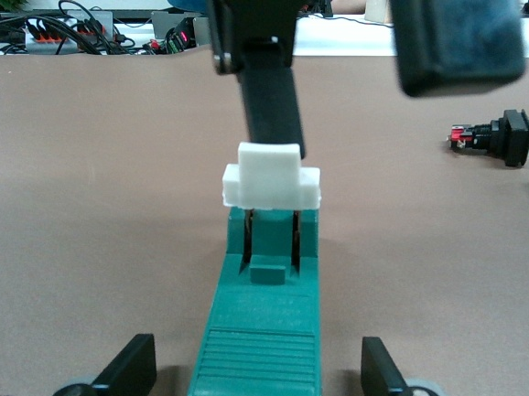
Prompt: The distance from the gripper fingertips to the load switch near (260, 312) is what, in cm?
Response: 3.8

